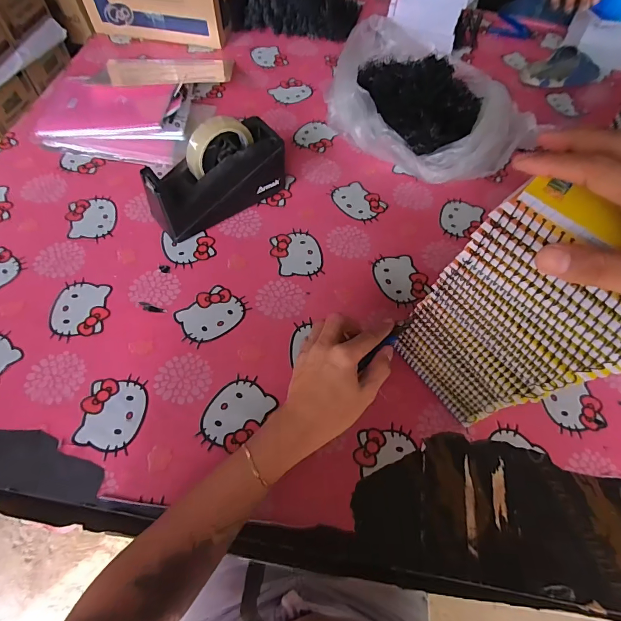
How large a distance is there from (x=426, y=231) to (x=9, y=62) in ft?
7.19

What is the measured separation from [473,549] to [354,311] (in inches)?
11.73

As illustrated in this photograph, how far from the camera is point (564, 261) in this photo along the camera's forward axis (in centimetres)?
20.1

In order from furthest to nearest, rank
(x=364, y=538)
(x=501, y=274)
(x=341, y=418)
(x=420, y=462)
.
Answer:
(x=420, y=462) → (x=364, y=538) → (x=341, y=418) → (x=501, y=274)

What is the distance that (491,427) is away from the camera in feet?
1.43

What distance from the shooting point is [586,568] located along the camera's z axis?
1.214 ft

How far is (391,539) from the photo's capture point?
14.78 inches

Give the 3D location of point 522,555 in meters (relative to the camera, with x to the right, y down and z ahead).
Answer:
(0.218, 0.252, 0.373)

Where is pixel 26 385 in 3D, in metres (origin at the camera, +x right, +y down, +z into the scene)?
(-0.335, 0.088, 0.427)

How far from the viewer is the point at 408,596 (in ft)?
1.74

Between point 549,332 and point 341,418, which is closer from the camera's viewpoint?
point 549,332

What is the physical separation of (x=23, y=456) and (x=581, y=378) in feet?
1.74

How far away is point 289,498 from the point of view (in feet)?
1.25

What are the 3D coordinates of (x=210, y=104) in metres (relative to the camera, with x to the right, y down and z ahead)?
(-0.195, -0.401, 0.706)

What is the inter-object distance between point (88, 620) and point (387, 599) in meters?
0.41

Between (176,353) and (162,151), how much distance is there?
411 mm

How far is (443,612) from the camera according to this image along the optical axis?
106.2cm

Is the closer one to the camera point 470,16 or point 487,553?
point 487,553

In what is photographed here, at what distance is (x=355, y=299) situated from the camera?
0.51 meters

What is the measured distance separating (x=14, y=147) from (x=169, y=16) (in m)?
0.43

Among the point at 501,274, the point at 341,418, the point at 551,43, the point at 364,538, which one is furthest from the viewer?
the point at 551,43

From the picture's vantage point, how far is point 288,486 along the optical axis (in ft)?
1.27

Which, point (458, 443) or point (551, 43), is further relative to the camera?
point (551, 43)
